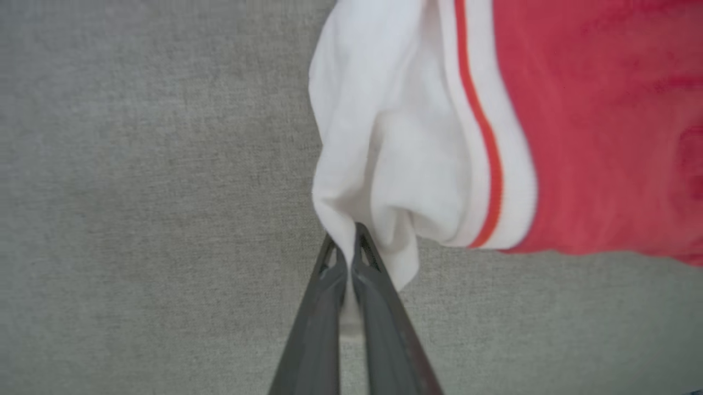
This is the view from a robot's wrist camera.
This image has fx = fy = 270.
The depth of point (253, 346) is 0.135 m.
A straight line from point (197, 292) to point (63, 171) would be 0.080 m long.
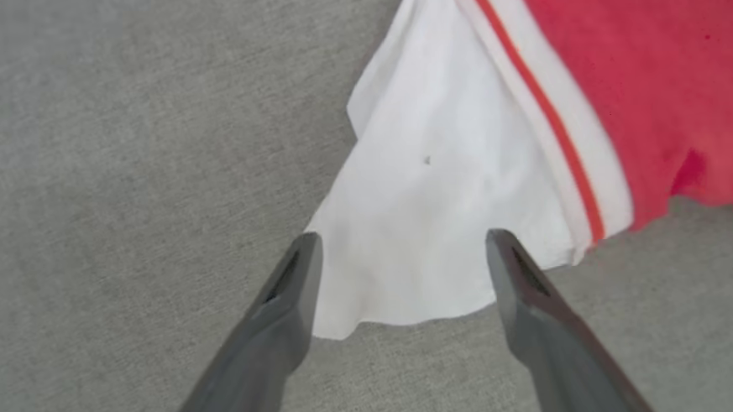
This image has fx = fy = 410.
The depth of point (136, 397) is 0.183 m.
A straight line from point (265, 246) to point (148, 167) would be 0.061 m long.
